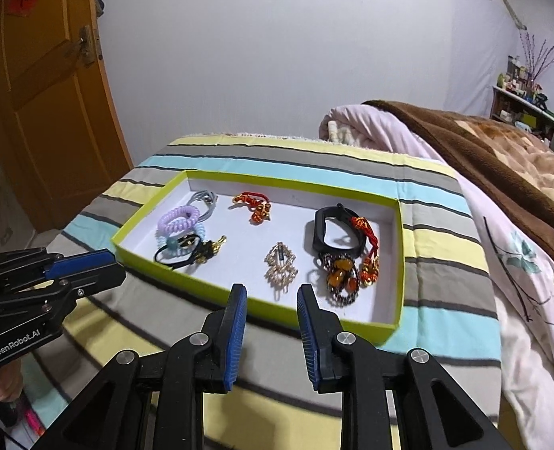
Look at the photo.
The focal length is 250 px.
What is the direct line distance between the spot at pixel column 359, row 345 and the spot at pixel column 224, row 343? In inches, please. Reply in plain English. Straight-line distance, the spot at pixel column 359, row 345 to the spot at pixel column 224, row 343: 1.8 in.
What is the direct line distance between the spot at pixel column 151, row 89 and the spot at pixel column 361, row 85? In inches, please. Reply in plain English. Straight-line distance, the spot at pixel column 151, row 89 to the spot at pixel column 361, row 85: 46.3 in.
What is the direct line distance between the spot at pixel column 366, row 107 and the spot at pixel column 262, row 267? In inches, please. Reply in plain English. Straight-line distance, the spot at pixel column 366, row 107 to the spot at pixel column 262, row 267: 24.5 in.
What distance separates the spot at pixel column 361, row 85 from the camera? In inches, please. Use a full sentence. From the viewpoint of this photo, the spot at pixel column 361, row 85 is 47.8 in away.
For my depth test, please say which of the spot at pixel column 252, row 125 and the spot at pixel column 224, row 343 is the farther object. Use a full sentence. Depth comparison of the spot at pixel column 252, row 125 and the spot at pixel column 224, row 343: the farther is the spot at pixel column 252, row 125.
